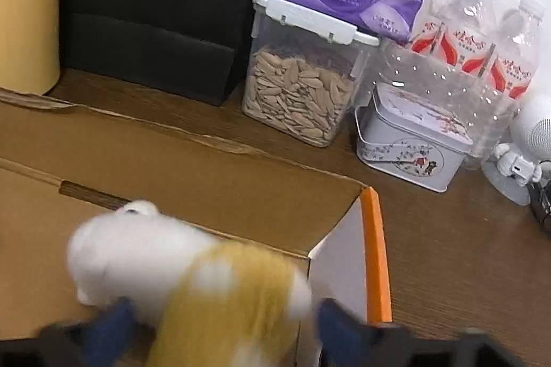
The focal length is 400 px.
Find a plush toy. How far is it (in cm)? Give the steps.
Location: (239, 304)
Edge pixels: (160, 324), (284, 355)
Apparent size = sqrt((284 - 160)^2 + (355 - 324)^2) = 128 px
Physical size ≈ 5.1 cm
Depth = focal length * physical size / apparent size = 400 * 5.1 / 128 = 15.9 cm
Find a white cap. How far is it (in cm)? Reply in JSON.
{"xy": [527, 4], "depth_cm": 29.1}
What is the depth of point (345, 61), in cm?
30.1
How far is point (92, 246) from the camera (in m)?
0.178
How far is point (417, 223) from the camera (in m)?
0.315
